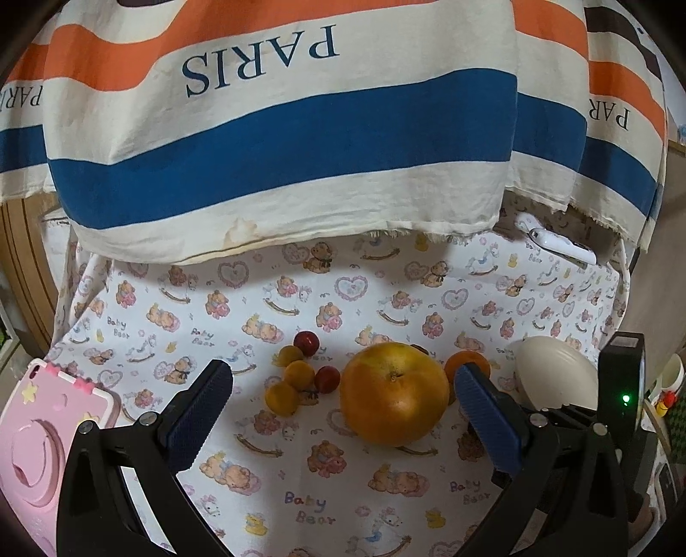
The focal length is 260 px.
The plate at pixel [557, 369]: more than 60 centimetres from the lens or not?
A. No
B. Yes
A.
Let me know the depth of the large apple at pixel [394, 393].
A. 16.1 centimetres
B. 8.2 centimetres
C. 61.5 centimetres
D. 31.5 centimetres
A.
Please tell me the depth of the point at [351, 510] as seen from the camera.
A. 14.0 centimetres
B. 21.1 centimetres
A.
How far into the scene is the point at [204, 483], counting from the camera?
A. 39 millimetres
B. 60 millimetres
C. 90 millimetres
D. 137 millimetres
D.
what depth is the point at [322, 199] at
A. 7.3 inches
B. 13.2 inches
A.
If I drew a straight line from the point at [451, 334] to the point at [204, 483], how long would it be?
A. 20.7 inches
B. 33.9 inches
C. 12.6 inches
C.
